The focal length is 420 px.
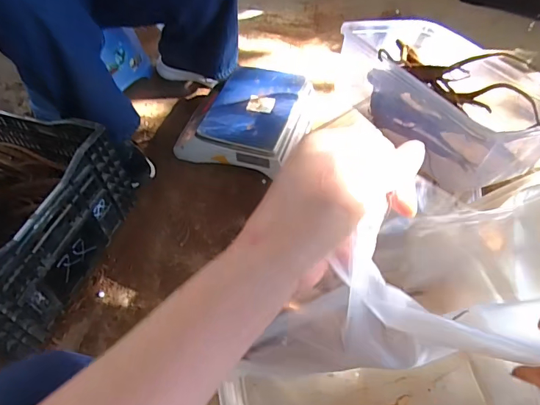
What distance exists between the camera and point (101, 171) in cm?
80.6

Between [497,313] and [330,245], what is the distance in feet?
0.81

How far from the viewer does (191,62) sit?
1145 millimetres

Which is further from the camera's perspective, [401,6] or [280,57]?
[401,6]

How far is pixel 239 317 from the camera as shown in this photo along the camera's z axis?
202mm

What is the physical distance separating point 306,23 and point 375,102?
0.80 m

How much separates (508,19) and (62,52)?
1.36 meters

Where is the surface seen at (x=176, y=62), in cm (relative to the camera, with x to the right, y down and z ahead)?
(-26.0, -39.1, 117.3)

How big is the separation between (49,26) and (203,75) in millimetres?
512

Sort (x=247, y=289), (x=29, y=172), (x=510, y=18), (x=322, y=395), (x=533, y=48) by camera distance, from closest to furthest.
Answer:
(x=247, y=289) → (x=322, y=395) → (x=29, y=172) → (x=533, y=48) → (x=510, y=18)

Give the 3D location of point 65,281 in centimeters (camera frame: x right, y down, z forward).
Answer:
(-38.7, 14.8, 79.3)

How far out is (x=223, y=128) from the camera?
953 mm

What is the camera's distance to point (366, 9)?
1.45m

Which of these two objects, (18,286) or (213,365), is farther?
(18,286)

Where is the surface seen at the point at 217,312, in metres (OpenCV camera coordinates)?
(-0.025, 0.052, 0.198)

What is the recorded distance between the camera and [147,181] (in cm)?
97.6

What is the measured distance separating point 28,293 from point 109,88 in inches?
16.03

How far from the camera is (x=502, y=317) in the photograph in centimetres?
36.7

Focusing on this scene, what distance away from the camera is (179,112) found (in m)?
1.13

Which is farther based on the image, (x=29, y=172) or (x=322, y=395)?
(x=29, y=172)

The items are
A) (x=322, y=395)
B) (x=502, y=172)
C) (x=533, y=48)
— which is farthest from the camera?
(x=533, y=48)

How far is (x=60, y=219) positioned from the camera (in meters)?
0.74

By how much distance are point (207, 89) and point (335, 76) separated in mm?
363
